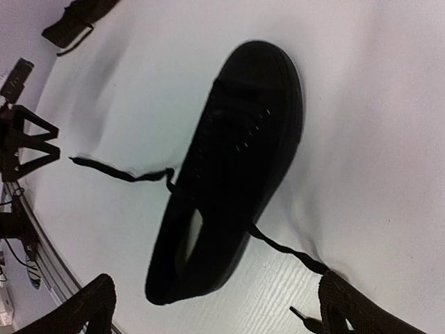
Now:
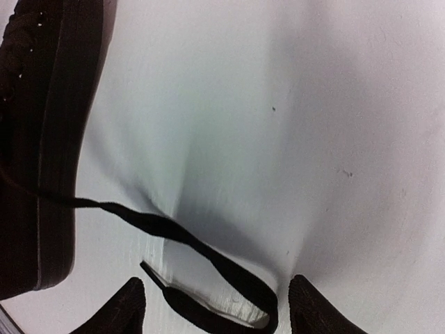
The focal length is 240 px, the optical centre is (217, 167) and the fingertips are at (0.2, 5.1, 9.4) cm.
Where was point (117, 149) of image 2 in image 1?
[301, 213]
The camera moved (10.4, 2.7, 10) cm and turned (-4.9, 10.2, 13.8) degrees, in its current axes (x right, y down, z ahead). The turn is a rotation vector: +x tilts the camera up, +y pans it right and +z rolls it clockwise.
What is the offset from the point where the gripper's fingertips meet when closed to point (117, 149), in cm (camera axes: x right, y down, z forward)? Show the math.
Same point in image 1: (301, 213)
Lens distortion: too large to triangulate
Depth ≈ 12.1 cm
Right of the camera ≈ -5.3 cm
Down from the camera ≈ -0.9 cm
From the fingertips = (right, down, depth) - fingertips = (-5.3, -0.9, 12.1) - (0.2, 5.1, 9.4) = (-5.5, -6.0, 2.7) cm
Is that point where the fingertips would close? no
